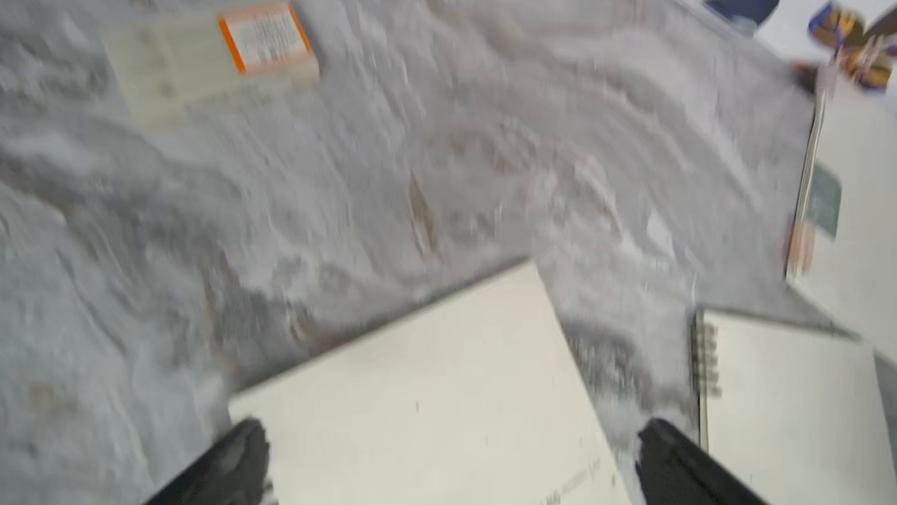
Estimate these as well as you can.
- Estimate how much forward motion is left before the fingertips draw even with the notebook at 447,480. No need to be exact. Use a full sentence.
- Moving straight along its axis, the tool tip reaches the level of the notebook at 447,480 after 7 cm.
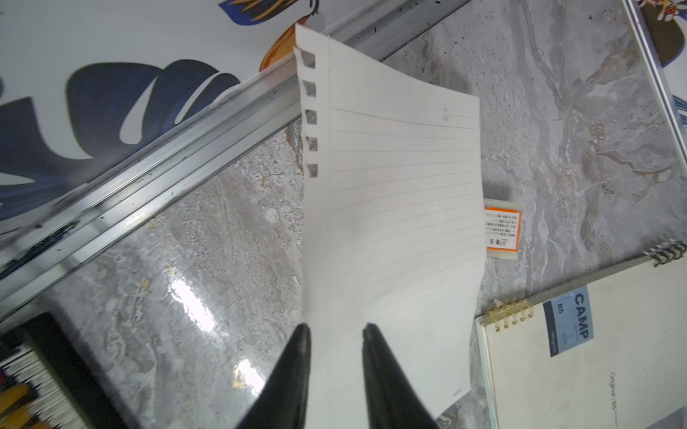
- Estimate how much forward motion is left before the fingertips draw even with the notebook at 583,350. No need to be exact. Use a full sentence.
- Moving straight along its axis, the tool tip reaches the level of the notebook at 583,350 after 10 cm.
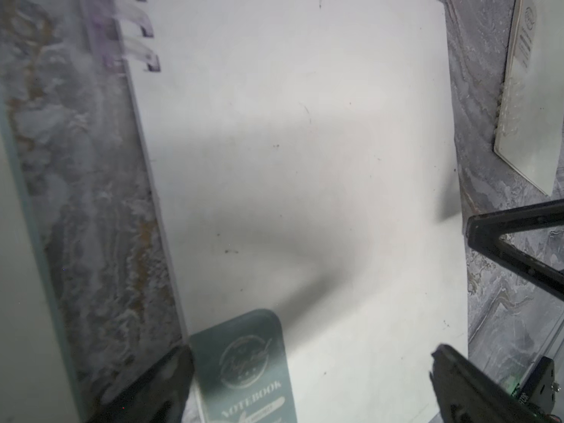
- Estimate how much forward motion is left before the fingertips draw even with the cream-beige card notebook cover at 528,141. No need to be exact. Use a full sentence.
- Moving straight along its axis, the tool tip reaches the level of the cream-beige card notebook cover at 528,141 after 19 cm.
